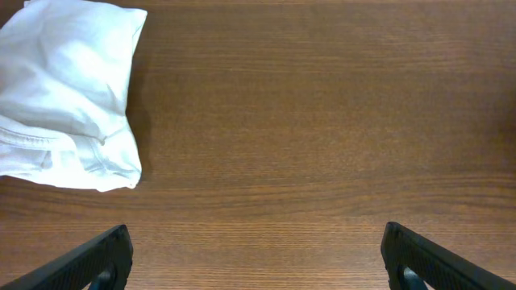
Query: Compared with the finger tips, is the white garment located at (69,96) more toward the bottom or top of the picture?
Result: The white garment located at (69,96) is nearer the top of the picture than the finger tips.
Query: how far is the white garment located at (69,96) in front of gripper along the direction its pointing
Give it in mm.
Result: 195 mm.
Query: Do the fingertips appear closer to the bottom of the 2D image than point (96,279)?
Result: No.
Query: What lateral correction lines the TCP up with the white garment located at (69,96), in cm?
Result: Looks like 19.8 cm left.
